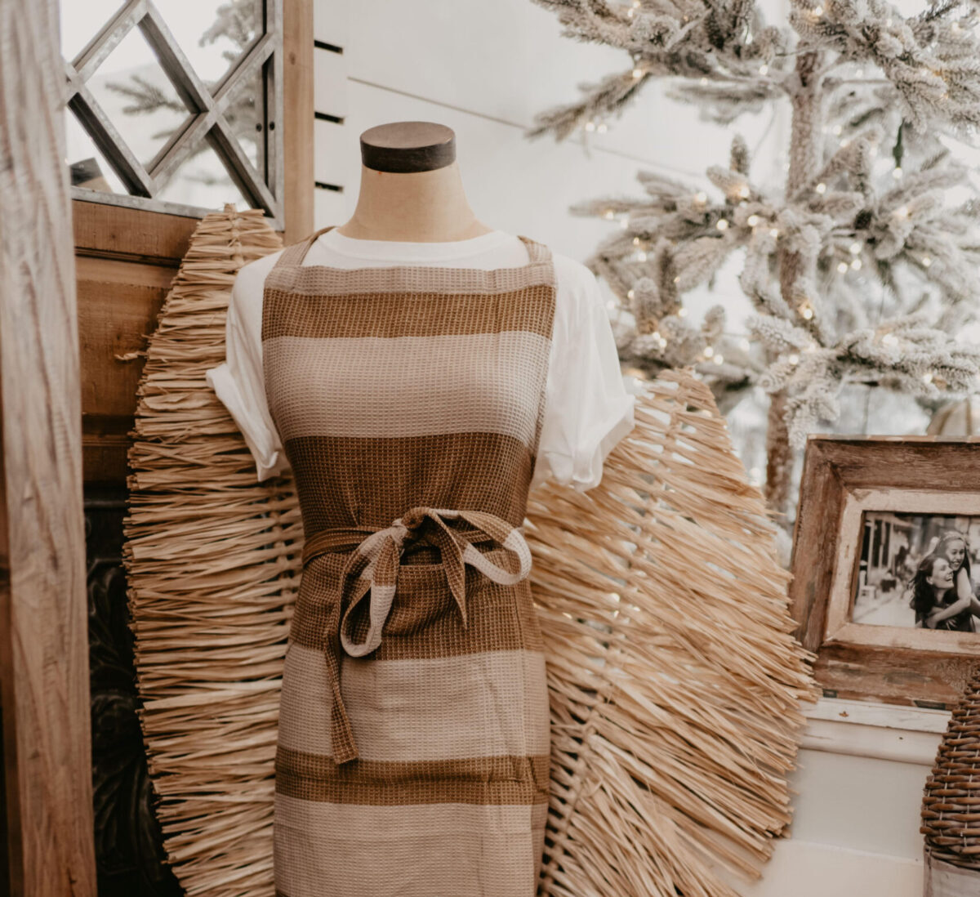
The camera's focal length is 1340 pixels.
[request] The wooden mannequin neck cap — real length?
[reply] 0.11 m
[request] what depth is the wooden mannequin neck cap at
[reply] 1.55 m
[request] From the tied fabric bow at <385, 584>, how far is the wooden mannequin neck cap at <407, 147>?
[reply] 0.51 m
